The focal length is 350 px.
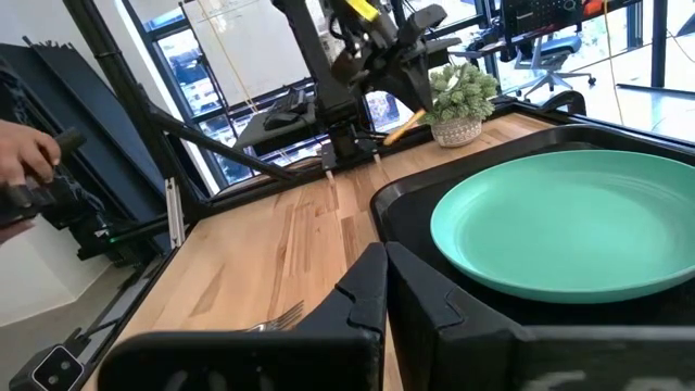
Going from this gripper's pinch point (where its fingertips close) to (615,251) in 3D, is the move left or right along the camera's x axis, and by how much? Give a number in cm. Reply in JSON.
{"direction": "right", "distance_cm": 22.2}

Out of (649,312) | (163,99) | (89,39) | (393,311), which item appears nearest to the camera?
(393,311)

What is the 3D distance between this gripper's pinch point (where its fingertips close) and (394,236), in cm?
35.9

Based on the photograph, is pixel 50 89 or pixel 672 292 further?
pixel 50 89

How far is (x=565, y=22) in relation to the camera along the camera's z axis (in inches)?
86.11

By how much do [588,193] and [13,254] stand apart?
353.3 centimetres

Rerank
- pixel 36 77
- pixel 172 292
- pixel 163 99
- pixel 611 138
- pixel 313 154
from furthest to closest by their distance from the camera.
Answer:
pixel 163 99 → pixel 36 77 → pixel 313 154 → pixel 172 292 → pixel 611 138

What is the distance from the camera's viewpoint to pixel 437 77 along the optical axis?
0.653 meters

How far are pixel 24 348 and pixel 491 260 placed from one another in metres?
3.284

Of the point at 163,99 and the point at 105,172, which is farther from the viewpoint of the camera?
the point at 163,99

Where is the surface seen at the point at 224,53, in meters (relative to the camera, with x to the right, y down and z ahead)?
(-1.225, -1.342, 3.293)

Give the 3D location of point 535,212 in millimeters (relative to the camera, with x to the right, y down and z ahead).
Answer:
(206, 18, 399)

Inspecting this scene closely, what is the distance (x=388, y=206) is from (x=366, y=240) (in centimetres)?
8.2

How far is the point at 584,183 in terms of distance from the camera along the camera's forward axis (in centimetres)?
41.0

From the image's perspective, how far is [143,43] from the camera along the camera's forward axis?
10.663 feet

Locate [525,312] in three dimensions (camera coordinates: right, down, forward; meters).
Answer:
(0.144, 0.098, 0.295)

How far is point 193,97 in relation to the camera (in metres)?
3.491

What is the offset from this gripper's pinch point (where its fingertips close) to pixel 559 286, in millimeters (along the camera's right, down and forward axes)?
(164, 58, 188)

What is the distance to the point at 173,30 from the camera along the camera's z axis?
3.258 m

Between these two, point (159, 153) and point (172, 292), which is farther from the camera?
point (159, 153)

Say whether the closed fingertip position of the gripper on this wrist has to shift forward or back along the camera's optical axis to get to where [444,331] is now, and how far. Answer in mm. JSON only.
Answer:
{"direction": "back", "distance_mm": 51}

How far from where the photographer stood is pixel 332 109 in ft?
2.301

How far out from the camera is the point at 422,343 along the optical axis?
0.068 m

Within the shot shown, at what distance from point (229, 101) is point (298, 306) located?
11.362 feet

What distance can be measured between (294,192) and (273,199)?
0.049 meters

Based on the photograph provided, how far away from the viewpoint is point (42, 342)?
2374 mm

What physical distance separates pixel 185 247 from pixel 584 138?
0.709 meters
